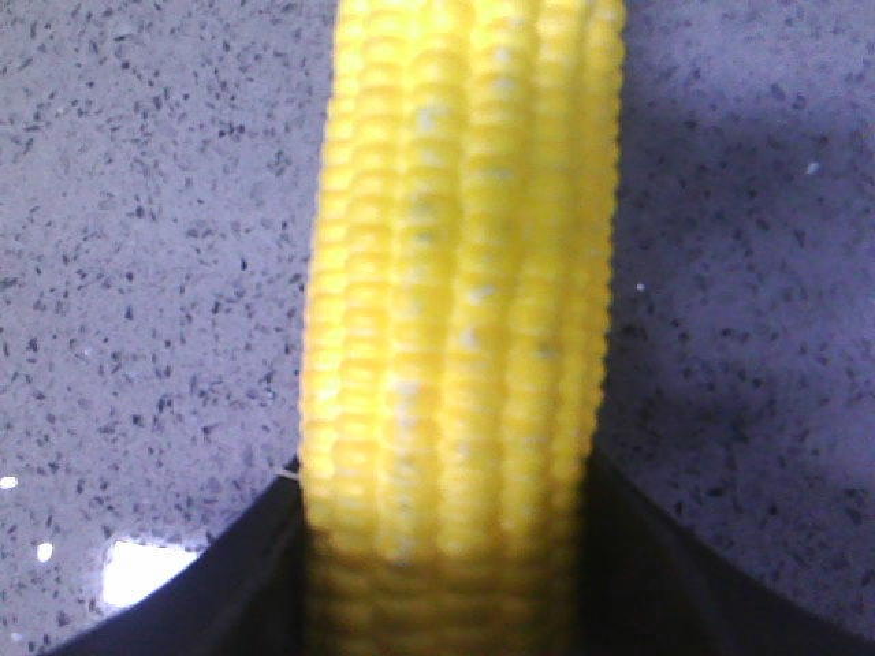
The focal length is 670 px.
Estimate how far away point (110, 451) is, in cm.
14.1
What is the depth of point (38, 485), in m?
0.141
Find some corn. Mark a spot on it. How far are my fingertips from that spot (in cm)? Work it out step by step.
Where the fingertips would meet: pixel (450, 496), depth ≈ 11.7 cm
Corn: pixel (460, 267), depth ≈ 8.7 cm
Ahead = object depth - fingertip depth = 8.7 - 11.7 = -3.0 cm
Right of the fingertips ≈ 0.0 cm
Down from the fingertips ≈ -3.8 cm
Distance = sqrt(ahead^2 + right^2 + down^2) = sqrt((-3.0)^2 + 0.0^2 + (-3.8)^2) = 4.8 cm
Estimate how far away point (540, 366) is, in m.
0.089
